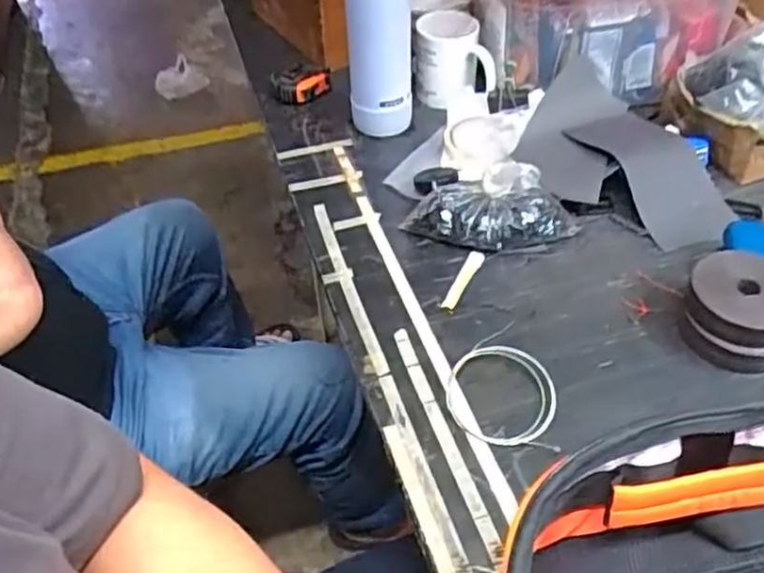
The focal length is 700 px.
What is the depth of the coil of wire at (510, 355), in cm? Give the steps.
Opposite edges: (470, 350), (533, 443)
Real span ≈ 9.8 cm
Span in pixels = √((533 - 470)² + (443 - 350)²) = 112 px
Distance = focal length · real span / span in pixels = 700 · 9.8 / 112 = 61.3 cm
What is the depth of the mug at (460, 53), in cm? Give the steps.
Opposite edges: (443, 10), (443, 109)
Real span ≈ 12.5 cm
Span in pixels = 109 - 10 = 99 px
Distance = focal length · real span / span in pixels = 700 · 12.5 / 99 = 88.4 cm
